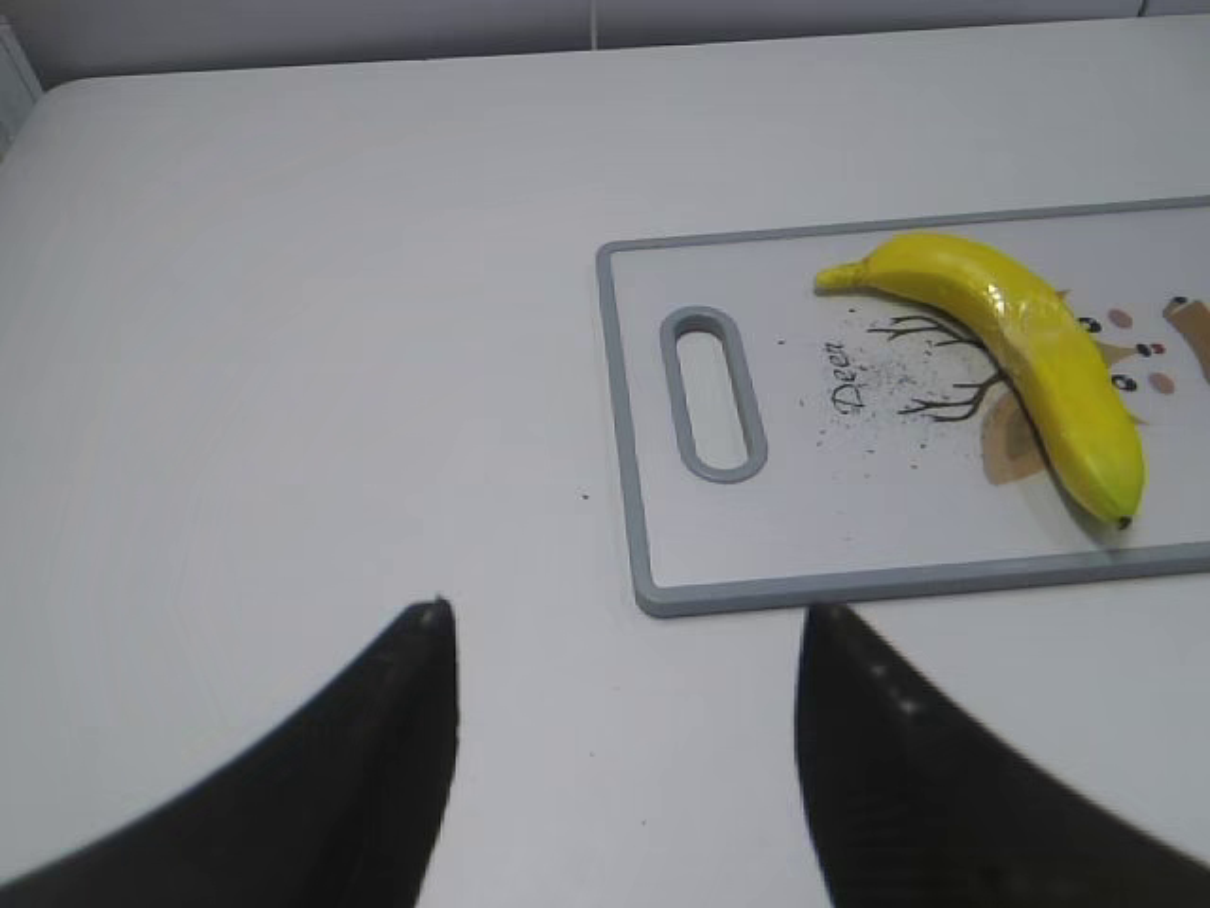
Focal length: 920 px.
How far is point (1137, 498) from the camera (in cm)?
37.0
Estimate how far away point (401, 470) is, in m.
0.422
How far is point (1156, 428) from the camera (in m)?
0.423
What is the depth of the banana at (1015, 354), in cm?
43.8
